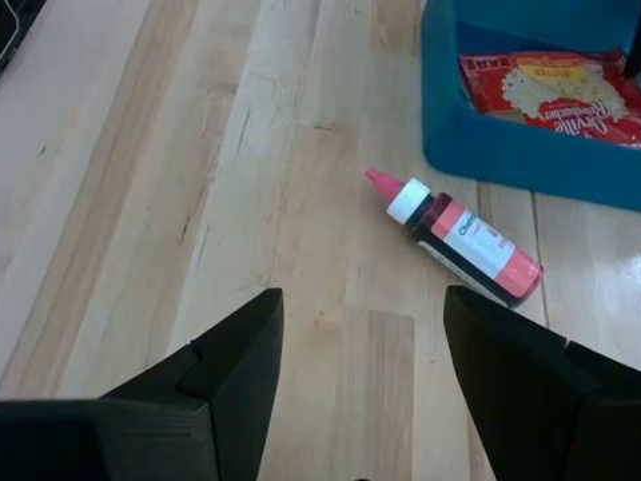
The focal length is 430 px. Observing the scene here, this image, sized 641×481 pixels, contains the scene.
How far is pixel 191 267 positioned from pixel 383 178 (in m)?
0.12

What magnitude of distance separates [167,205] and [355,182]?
0.389ft

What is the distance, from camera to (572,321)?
0.27 m

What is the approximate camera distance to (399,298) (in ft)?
0.85

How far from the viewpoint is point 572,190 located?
0.30m

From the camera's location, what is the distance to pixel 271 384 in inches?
3.60

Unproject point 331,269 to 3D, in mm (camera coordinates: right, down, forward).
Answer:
(7, 17, 259)

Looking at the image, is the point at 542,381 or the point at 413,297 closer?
the point at 542,381

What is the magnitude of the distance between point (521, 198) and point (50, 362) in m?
0.30

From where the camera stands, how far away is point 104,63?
0.29 metres

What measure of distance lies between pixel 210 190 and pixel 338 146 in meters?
0.09

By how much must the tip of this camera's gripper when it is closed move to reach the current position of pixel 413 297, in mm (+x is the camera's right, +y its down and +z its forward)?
(42, 16, 152)

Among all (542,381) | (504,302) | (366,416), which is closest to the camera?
(542,381)

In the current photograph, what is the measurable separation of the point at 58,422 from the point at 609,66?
1.488 ft

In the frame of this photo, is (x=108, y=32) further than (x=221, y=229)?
Yes

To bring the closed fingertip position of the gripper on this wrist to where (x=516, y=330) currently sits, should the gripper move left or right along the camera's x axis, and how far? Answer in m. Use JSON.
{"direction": "right", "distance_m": 0.022}

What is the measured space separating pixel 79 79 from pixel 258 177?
132 mm

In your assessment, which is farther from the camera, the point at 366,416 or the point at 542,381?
the point at 366,416

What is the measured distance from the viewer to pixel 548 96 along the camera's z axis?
12.99 inches

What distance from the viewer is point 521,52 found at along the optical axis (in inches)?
13.85

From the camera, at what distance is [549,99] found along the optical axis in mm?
329

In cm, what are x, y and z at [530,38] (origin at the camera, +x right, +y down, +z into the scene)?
(19.0, -18.3, 38.2)

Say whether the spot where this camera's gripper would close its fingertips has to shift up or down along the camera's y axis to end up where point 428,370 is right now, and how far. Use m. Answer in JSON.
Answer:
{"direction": "down", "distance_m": 0.056}

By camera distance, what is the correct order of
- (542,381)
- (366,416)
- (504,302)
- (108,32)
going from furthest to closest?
(108,32), (504,302), (366,416), (542,381)

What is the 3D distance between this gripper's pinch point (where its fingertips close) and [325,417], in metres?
0.14

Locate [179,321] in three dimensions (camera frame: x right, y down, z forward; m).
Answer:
(-0.074, 0.042, 0.231)

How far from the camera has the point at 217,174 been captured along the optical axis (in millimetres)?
271
